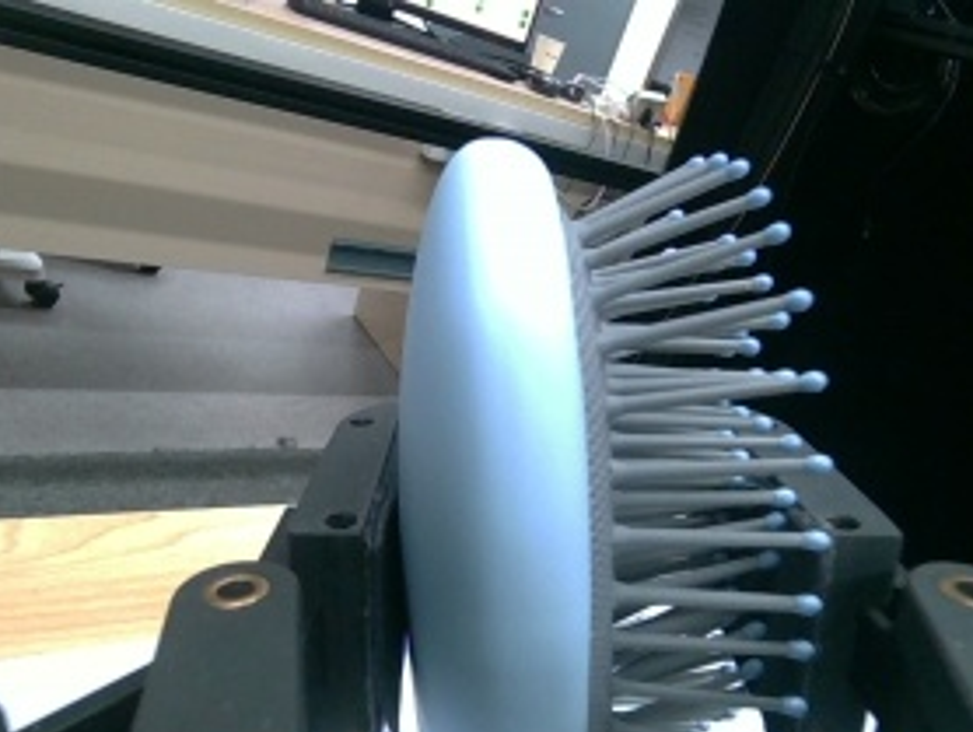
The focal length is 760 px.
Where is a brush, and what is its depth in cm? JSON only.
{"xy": [596, 499], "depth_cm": 7.5}
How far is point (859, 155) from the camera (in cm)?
126.8
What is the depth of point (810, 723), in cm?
8.4
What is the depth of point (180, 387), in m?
1.56
